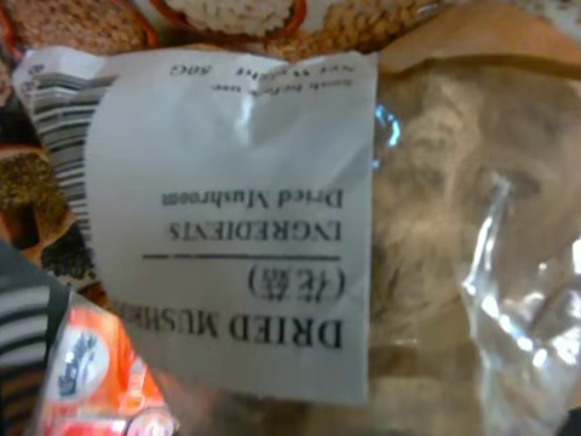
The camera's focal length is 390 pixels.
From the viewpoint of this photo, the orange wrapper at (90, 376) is 19.9 centimeters away.
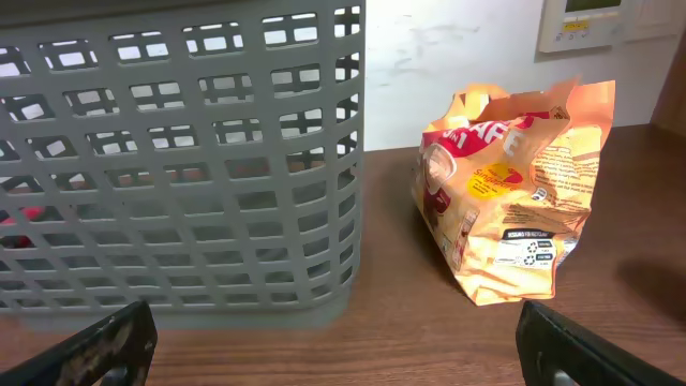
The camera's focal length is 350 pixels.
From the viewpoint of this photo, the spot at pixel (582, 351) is 6.7 centimeters away.
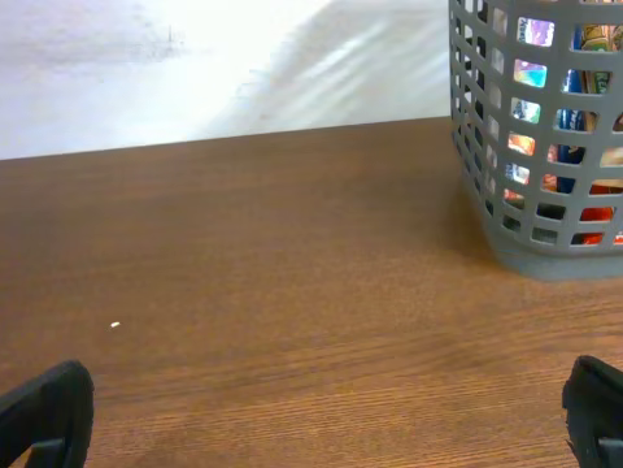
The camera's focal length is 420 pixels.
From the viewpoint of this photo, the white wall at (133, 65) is 55.3 centimeters away.
